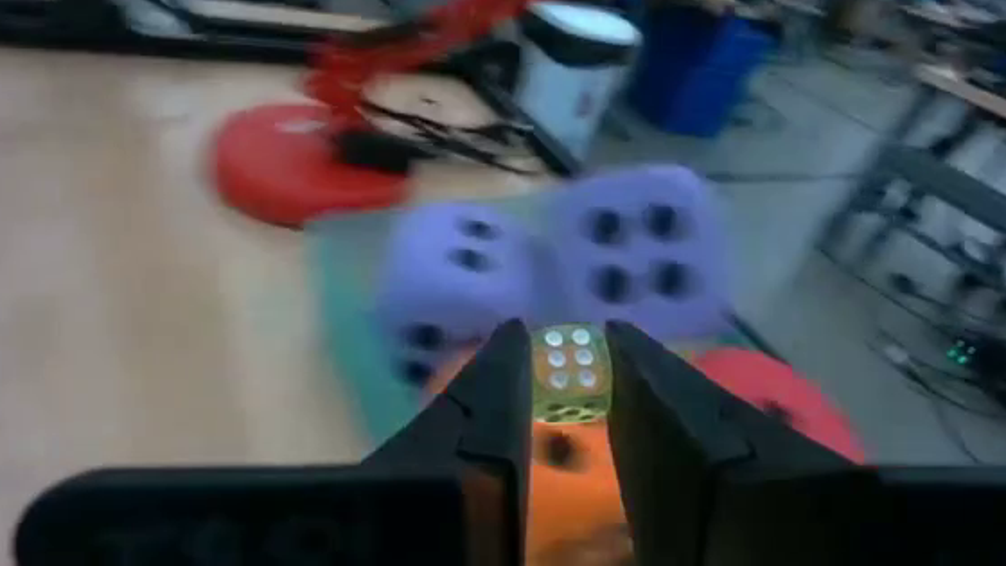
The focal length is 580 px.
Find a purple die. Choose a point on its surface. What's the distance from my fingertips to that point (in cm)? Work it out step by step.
Where the fingertips would meet: at (564, 344), depth ≈ 10.9 cm
Purple die: at (635, 216), depth ≈ 25.2 cm
Ahead = object depth - fingertip depth = 25.2 - 10.9 = 14.3 cm
Right of the fingertips ≈ 4.4 cm
Down from the fingertips ≈ -3.1 cm
Distance = sqrt(ahead^2 + right^2 + down^2) = sqrt(14.3^2 + 4.4^2 + (-3.1)^2) = 15.3 cm
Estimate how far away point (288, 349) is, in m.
0.303
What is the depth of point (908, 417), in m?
1.696
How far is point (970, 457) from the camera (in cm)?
162.4
